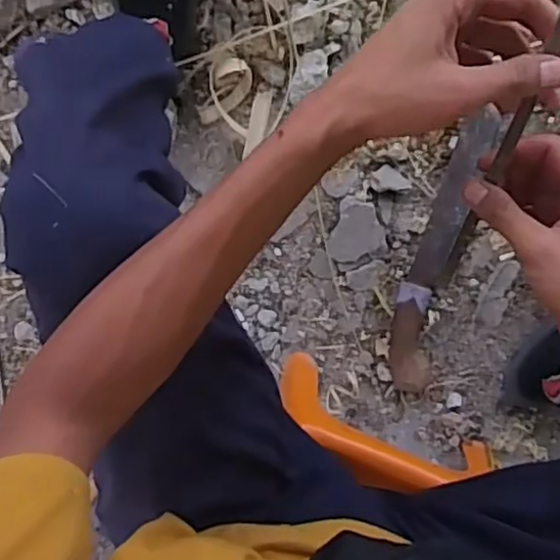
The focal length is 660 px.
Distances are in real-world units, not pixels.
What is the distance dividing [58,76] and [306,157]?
0.277m

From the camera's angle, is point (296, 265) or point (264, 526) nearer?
point (264, 526)

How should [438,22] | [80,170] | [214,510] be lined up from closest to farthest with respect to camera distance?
[438,22] → [80,170] → [214,510]

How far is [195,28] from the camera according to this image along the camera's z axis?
35.96 inches

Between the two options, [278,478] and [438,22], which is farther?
[278,478]

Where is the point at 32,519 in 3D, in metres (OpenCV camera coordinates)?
(-0.135, 0.130, 0.363)

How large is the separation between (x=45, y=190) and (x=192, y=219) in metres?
0.105

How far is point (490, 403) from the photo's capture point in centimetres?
95.6

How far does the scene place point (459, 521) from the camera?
2.062 feet

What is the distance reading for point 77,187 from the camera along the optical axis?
0.433 meters

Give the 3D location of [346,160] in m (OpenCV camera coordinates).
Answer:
(0.093, -0.164, 0.917)

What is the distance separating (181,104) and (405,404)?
541mm

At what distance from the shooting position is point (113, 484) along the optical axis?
1.830 ft

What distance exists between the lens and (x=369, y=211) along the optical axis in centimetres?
91.4

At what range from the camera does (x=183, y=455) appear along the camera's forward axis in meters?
0.542

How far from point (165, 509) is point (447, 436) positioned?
21.62 inches

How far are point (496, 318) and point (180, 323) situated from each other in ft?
2.113

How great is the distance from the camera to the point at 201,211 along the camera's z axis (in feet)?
1.302

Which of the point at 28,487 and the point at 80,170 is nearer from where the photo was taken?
the point at 28,487

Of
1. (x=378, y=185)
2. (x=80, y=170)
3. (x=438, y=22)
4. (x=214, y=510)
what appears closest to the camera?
(x=438, y=22)

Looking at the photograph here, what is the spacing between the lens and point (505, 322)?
93.7 centimetres

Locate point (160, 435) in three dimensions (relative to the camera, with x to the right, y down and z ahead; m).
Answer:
(-0.094, 0.123, 0.526)

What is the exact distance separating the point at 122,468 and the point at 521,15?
441 mm
